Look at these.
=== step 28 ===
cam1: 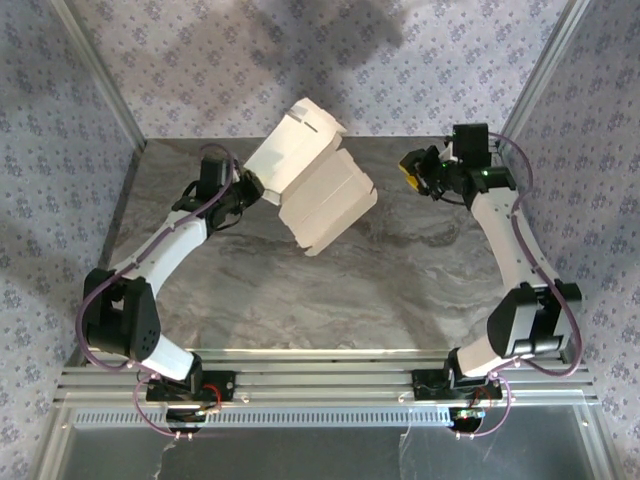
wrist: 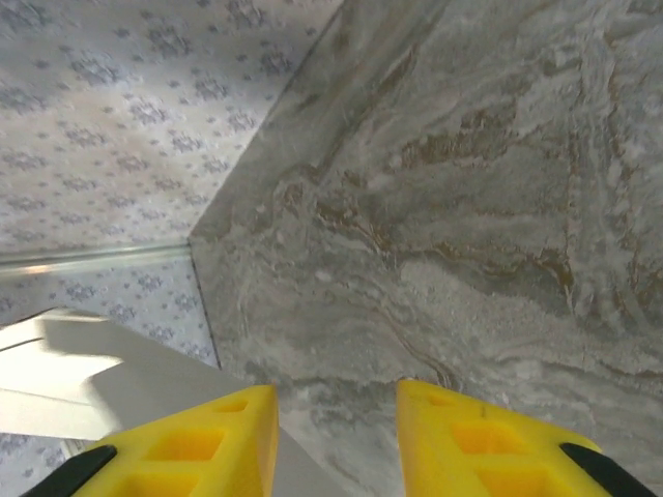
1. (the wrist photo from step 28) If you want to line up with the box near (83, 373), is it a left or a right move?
left
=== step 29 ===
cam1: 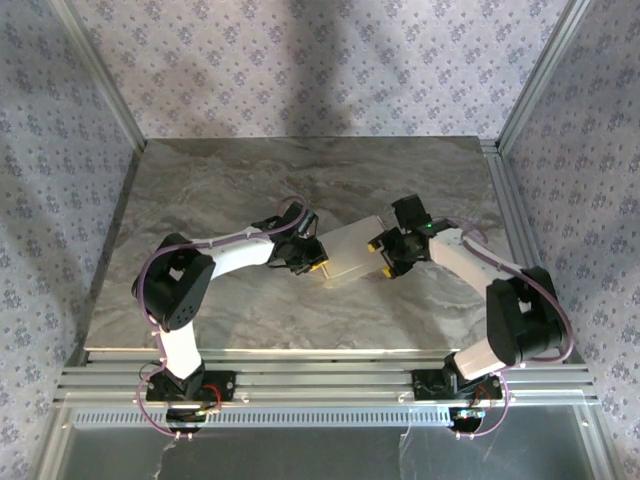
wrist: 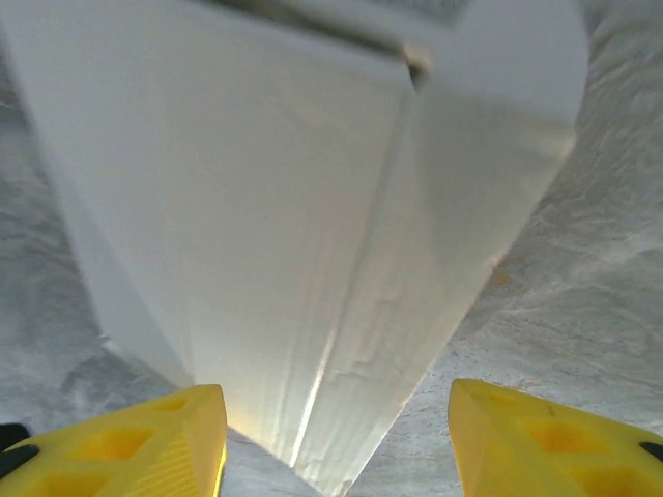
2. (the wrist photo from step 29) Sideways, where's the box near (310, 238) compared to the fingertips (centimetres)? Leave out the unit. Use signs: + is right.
-0.9
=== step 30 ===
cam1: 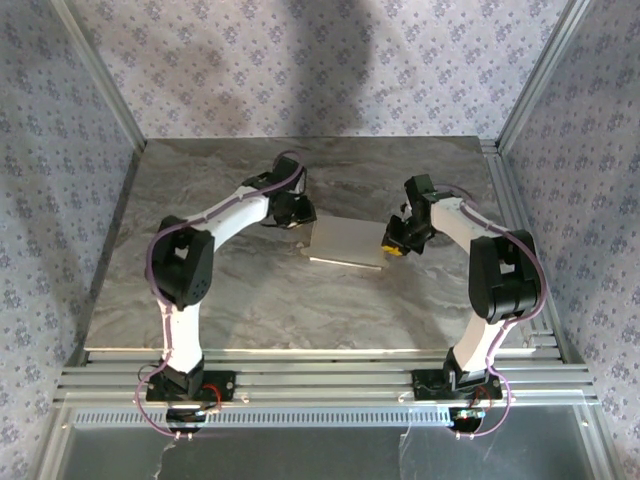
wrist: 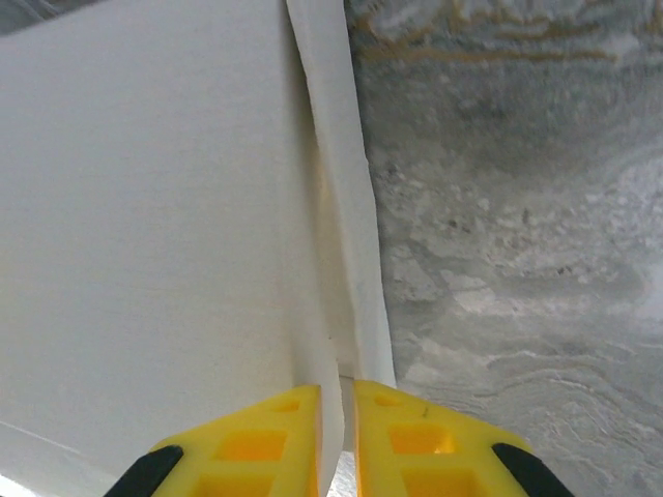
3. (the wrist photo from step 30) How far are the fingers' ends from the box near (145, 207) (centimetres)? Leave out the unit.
8.6
